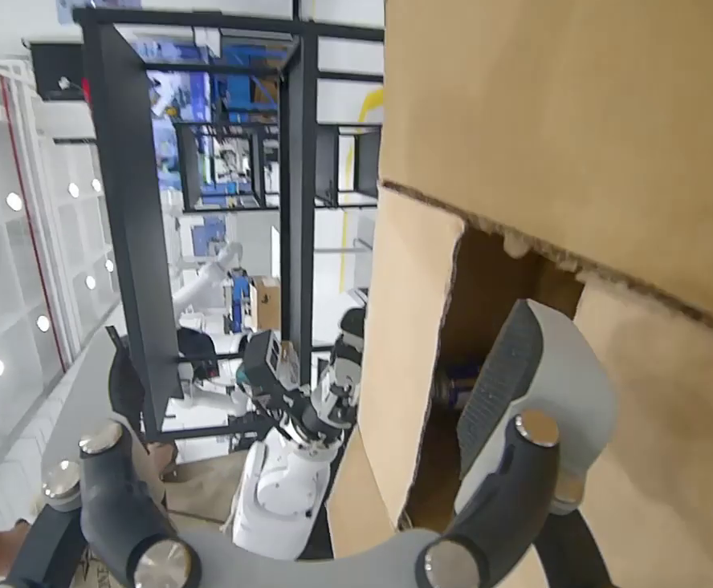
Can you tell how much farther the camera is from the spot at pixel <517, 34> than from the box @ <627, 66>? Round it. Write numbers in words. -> Three centimetres
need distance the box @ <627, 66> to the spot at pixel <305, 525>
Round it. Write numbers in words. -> Fifty-five centimetres
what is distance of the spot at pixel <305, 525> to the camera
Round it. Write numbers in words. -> Fifty centimetres
